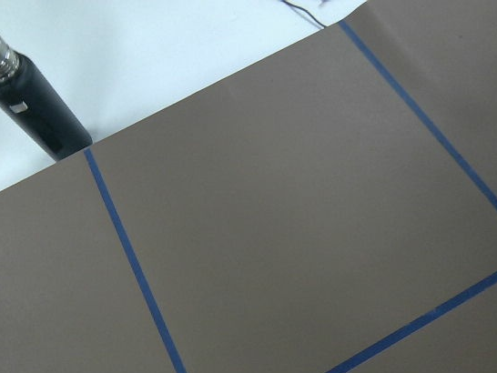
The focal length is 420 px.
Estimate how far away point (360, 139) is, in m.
0.534
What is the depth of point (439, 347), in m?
0.433
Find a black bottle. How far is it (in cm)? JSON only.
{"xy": [12, 79], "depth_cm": 52.4}
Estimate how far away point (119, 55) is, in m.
0.761
